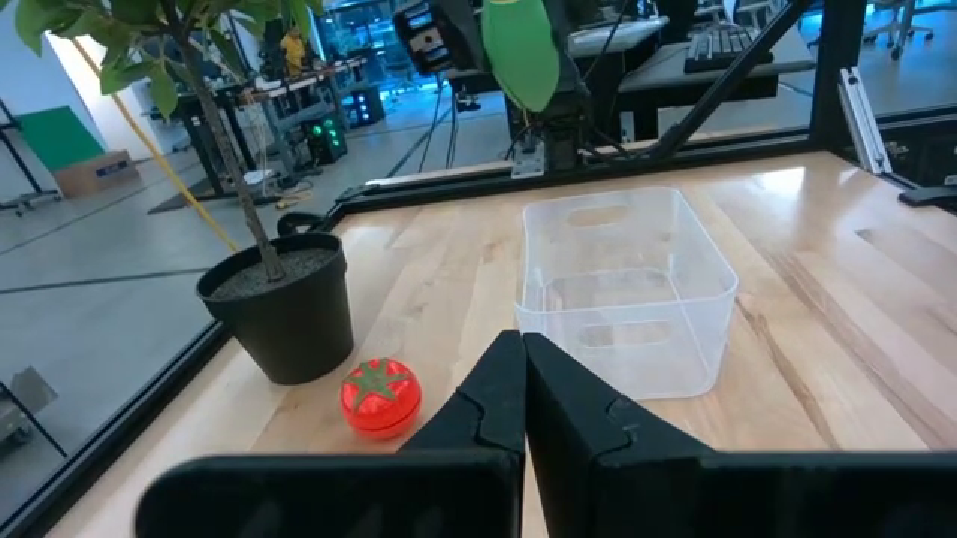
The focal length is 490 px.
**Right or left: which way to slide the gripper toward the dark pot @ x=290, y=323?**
Left.

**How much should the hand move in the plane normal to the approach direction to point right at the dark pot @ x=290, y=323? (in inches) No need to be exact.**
6 inches left; 4 inches down.

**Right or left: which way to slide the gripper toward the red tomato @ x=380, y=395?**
Left.

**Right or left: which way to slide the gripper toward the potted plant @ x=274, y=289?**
Left.

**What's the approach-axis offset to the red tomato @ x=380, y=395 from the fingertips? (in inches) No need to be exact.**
7 inches.

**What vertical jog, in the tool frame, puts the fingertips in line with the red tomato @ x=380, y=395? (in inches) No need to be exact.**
5 inches down.

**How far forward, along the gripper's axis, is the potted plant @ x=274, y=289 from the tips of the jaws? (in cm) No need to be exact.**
23 centimeters.

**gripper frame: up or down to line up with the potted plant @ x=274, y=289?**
Down.

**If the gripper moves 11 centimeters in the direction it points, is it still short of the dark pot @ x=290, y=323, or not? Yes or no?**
Yes.

